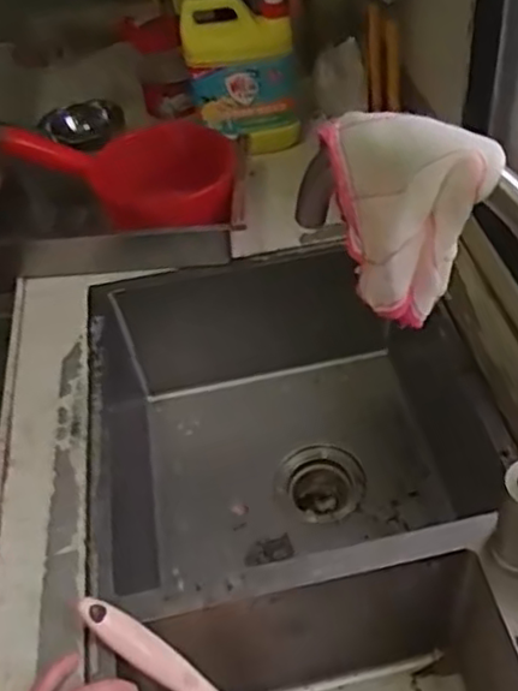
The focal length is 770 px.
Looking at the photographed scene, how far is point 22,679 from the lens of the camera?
2.028 feet

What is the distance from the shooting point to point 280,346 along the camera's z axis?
106.6cm

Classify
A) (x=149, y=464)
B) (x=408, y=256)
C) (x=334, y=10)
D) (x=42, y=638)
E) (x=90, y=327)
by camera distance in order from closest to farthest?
(x=408, y=256) → (x=42, y=638) → (x=90, y=327) → (x=149, y=464) → (x=334, y=10)

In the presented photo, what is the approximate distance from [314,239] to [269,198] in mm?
76

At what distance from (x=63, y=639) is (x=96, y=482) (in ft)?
0.49

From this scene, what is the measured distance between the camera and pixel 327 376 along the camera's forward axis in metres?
1.05

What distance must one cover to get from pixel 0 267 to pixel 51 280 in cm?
88.5

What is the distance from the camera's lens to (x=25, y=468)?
0.77 m

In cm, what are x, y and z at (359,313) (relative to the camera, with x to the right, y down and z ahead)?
(13.6, -4.4, 103.1)

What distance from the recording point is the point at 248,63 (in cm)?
98.7

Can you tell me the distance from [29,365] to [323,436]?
37.0cm

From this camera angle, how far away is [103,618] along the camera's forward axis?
622 millimetres

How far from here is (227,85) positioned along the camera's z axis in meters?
1.01

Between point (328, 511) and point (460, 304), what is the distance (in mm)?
306

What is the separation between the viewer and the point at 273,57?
0.99 m

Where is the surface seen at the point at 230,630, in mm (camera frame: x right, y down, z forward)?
(-24, 243, 681)

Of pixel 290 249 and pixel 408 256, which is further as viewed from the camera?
pixel 290 249

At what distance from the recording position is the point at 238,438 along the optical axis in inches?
39.57

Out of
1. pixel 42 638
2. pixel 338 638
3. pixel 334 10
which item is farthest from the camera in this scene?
pixel 334 10

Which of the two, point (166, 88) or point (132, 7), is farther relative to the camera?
point (132, 7)

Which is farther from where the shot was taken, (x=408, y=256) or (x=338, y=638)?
(x=338, y=638)

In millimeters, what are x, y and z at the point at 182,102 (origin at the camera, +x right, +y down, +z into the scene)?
(-110, -350, 1100)

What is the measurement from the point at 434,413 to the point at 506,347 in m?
0.17
